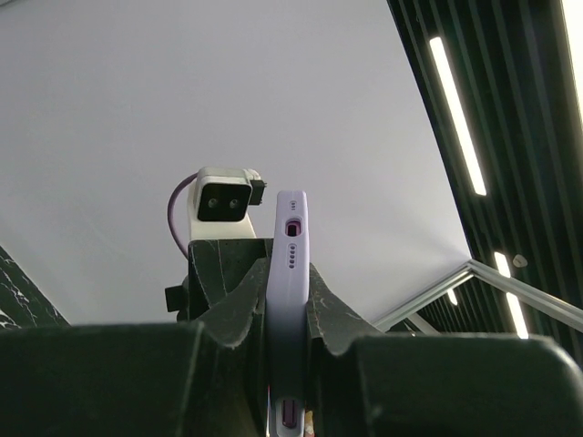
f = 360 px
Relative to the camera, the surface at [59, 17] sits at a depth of 25.8 in.
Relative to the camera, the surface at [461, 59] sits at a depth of 86.3 in.
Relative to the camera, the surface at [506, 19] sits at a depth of 70.9 in.
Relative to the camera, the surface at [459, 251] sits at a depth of 39.3 in.
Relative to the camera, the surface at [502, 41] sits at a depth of 73.5 in.
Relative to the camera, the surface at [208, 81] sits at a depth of 29.1 in.
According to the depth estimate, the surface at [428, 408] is 1.2 in from the camera.
